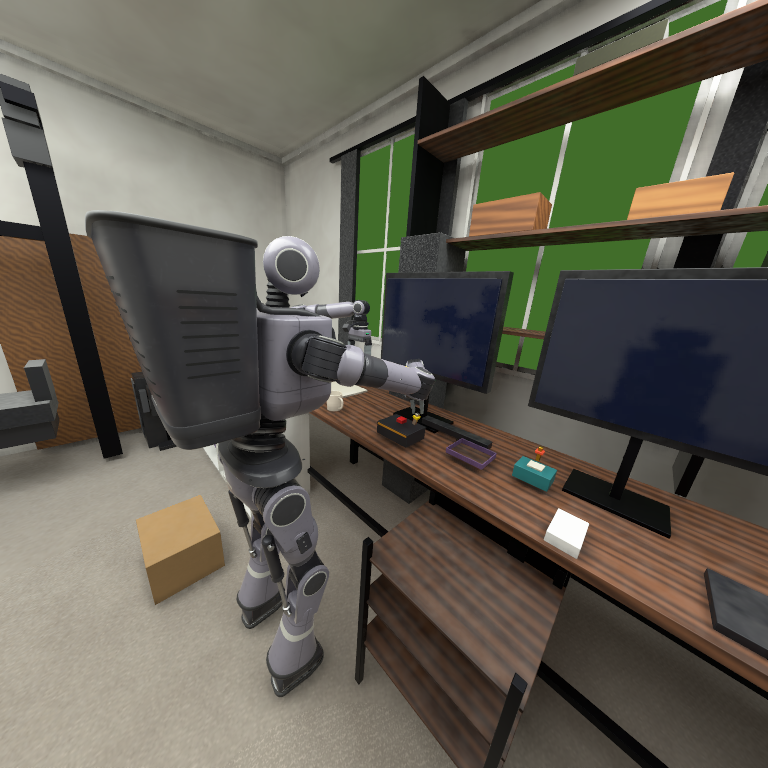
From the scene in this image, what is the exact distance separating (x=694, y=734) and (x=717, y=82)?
2286mm

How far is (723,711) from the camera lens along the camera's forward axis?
100.4cm

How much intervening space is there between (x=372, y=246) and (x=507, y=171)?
1.089 meters

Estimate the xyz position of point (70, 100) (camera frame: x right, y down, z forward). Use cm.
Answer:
(-220.1, -199.0, 192.2)

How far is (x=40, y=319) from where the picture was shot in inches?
77.94

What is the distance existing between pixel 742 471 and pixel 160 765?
7.397 feet

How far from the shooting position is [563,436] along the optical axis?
152.5cm

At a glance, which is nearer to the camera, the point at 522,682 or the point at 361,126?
the point at 522,682

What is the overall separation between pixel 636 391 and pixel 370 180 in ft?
7.456

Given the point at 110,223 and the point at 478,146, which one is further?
the point at 478,146

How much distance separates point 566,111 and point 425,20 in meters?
0.904

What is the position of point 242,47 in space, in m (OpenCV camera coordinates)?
(-0.829, -1.970, 1.603)

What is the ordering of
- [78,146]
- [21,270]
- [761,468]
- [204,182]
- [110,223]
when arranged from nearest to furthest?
[110,223] < [761,468] < [21,270] < [78,146] < [204,182]

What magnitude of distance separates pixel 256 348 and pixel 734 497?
6.173ft

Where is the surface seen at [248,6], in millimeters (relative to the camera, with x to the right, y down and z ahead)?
(-677, -1886, 1368)

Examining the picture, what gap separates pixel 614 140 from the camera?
118.3 centimetres

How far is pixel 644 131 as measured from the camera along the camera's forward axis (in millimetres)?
1119

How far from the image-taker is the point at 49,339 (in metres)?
2.033

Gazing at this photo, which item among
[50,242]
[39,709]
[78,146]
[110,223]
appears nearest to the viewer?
[110,223]

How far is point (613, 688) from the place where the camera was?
3.427ft

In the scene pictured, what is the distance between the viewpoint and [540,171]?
1384mm

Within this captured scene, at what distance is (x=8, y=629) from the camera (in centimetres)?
109.0

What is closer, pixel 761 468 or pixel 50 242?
pixel 761 468
